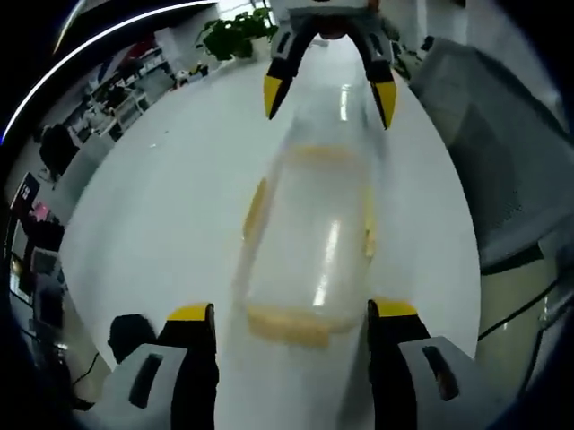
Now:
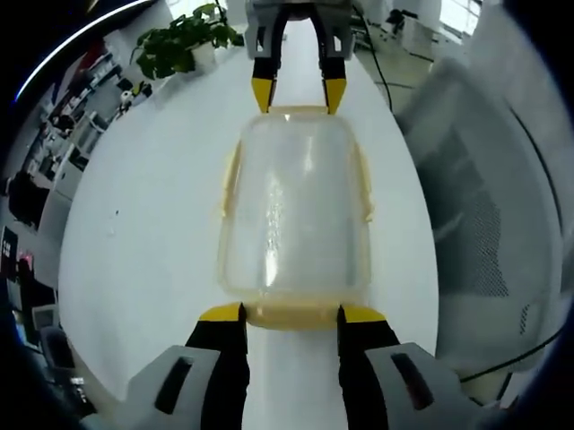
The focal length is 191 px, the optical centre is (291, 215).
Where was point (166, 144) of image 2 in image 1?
[224, 92]
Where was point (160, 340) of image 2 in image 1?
[164, 209]
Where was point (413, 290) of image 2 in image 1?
[433, 166]
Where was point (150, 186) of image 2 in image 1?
[205, 112]
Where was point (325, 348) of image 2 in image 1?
[350, 195]
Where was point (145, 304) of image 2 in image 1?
[167, 180]
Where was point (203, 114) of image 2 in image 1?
[258, 77]
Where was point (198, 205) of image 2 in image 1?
[248, 113]
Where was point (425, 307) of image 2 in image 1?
[449, 184]
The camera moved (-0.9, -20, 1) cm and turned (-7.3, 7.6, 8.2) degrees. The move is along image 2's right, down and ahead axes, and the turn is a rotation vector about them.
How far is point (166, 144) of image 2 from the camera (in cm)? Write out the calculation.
Match in image 1: (224, 92)
Lens distortion: too large to triangulate
Depth ≈ 34.2 cm
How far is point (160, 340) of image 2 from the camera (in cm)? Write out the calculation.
Match in image 1: (164, 209)
Lens distortion: too large to triangulate
Depth ≈ 19.1 cm
